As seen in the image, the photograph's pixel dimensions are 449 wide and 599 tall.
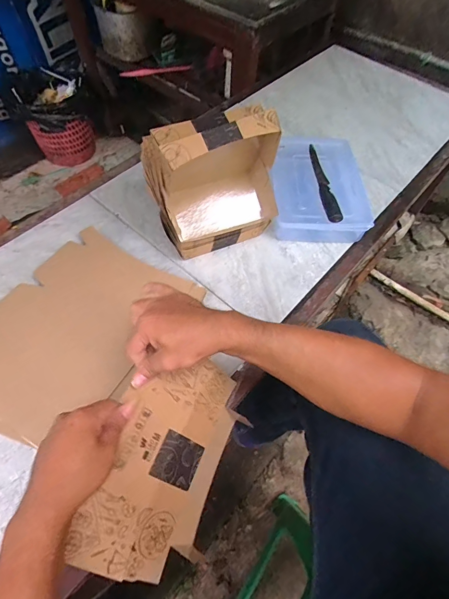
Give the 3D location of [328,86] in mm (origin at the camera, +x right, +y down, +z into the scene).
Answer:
(298, -611, 991)

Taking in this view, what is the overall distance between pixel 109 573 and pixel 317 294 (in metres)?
0.501

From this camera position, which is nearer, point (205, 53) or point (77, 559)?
point (77, 559)

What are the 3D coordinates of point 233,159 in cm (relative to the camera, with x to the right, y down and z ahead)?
(1.7, -26.1, 64.3)

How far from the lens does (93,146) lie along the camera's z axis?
1.655 metres

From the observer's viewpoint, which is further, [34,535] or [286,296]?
[286,296]

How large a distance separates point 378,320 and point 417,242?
1.503 ft

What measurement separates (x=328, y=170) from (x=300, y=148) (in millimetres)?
82

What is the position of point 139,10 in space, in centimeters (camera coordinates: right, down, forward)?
(-32.5, -110.2, 131.8)

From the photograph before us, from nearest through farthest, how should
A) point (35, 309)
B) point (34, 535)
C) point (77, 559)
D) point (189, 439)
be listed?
point (34, 535) < point (77, 559) < point (189, 439) < point (35, 309)

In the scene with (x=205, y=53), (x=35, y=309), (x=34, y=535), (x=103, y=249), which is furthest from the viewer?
(x=205, y=53)

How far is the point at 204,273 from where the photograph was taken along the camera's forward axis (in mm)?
652

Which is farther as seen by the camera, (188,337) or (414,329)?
(414,329)

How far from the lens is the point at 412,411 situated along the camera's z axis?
36.2cm

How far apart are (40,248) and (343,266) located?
59.8cm

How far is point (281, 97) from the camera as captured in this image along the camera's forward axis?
95.7cm

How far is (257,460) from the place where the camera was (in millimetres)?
1040

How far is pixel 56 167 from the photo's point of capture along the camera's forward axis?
5.540 ft

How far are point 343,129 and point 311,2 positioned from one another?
2.157 ft

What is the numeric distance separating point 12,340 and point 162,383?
0.289m

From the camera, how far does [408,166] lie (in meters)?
0.843

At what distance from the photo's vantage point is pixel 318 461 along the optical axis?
19.75 inches

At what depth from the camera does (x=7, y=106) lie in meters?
1.621
